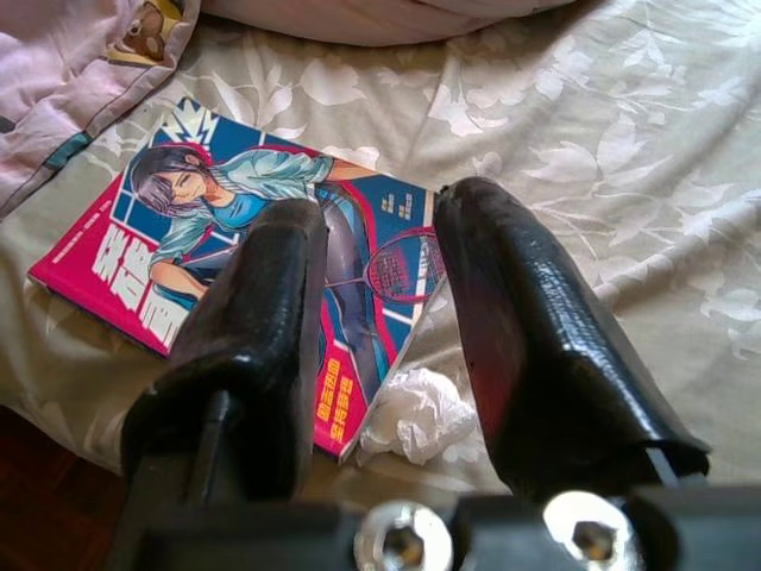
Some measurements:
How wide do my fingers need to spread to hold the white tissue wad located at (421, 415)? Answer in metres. Around 0.053 m, I'd say.
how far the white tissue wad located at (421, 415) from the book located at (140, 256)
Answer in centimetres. roughly 18.3 cm
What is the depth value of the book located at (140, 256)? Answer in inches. I'd say 10.9 in.
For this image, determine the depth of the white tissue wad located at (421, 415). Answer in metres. Around 0.231 m.
